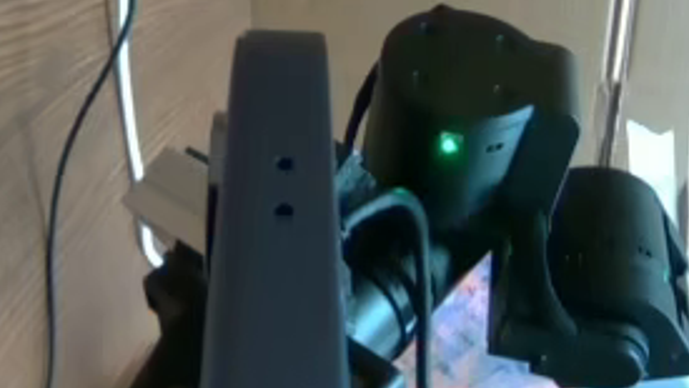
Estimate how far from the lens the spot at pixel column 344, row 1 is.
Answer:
around 998 mm
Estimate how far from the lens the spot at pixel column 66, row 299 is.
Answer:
around 572 mm
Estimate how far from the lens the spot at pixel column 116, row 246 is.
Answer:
around 651 mm
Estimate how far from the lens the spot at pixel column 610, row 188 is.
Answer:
around 351 mm
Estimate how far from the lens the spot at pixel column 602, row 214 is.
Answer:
around 341 mm
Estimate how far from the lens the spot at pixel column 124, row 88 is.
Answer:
around 640 mm
